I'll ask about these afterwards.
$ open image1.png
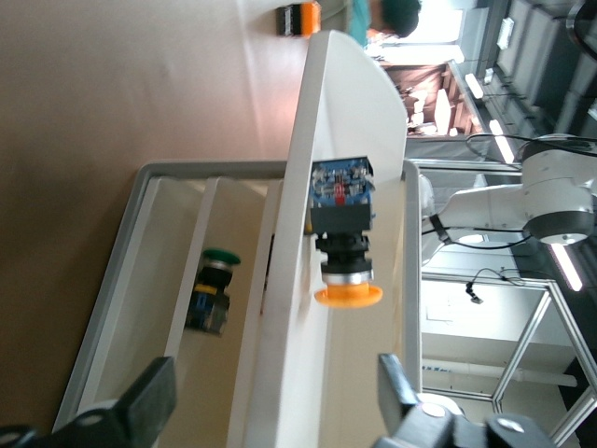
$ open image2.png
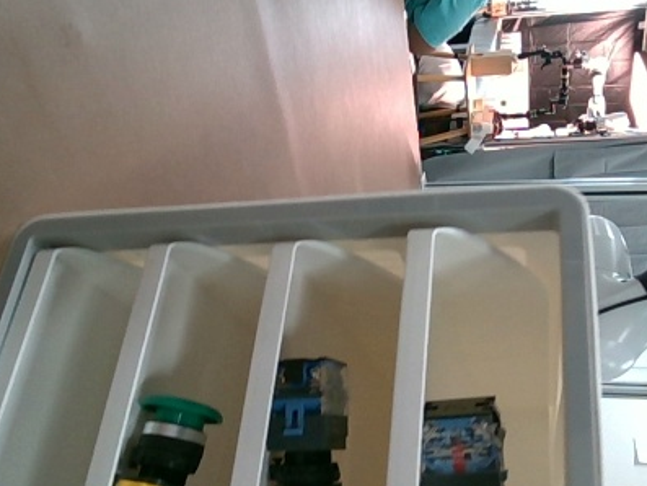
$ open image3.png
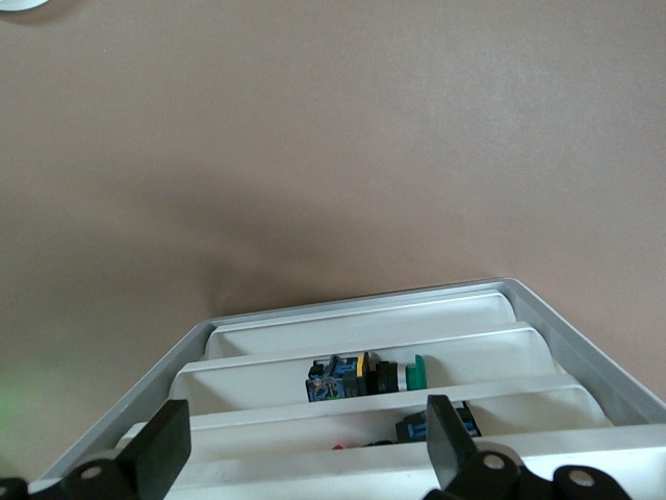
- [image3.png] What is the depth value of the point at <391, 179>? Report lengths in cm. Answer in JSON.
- {"estimate_cm": 33}
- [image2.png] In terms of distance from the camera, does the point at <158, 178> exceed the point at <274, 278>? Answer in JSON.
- {"estimate": true}
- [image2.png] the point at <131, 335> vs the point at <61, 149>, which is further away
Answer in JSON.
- {"estimate": "point at <61, 149>"}
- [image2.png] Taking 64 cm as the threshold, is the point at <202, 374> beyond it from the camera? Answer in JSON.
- {"estimate": false}
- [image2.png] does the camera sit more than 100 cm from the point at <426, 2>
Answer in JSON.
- {"estimate": true}
